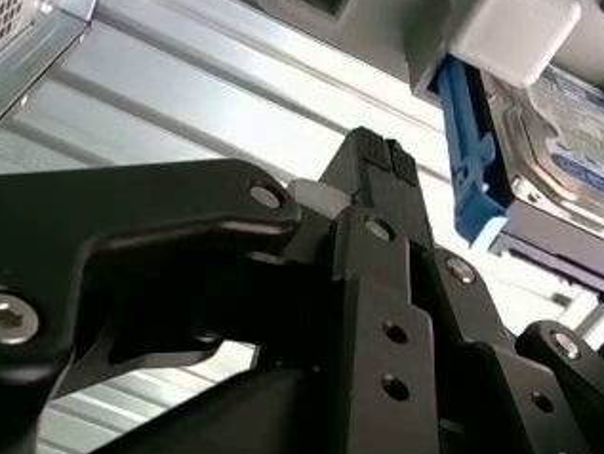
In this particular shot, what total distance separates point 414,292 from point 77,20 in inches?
10.90

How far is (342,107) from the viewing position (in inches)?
14.90

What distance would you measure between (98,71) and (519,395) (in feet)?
1.072

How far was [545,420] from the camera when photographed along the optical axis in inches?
3.57

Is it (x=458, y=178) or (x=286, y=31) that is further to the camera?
(x=286, y=31)

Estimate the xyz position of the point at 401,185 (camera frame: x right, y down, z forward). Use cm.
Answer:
(2.0, -0.8, 15.2)

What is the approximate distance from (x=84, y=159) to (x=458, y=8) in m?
0.251

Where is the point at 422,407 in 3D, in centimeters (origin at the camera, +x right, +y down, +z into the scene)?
(1.4, 2.0, 8.4)

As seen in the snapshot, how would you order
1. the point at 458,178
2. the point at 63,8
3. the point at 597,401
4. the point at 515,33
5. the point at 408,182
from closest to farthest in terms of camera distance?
the point at 597,401 → the point at 408,182 → the point at 515,33 → the point at 458,178 → the point at 63,8

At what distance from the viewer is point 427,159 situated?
0.391 m

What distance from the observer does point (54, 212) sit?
0.296ft

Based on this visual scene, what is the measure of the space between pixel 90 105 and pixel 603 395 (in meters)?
0.330

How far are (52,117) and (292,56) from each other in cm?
13.0

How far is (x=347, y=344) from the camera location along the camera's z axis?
89 millimetres

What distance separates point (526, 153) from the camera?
9.70 inches

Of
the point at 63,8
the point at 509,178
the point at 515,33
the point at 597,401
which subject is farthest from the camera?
the point at 63,8

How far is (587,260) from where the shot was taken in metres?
0.232

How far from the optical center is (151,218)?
0.320 ft

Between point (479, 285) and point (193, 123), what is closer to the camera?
point (479, 285)

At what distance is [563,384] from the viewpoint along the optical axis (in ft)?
0.367

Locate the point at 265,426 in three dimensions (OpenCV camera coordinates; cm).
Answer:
(-0.4, 2.2, 8.2)

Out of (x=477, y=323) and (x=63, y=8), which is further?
(x=63, y=8)

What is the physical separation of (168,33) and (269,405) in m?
0.307
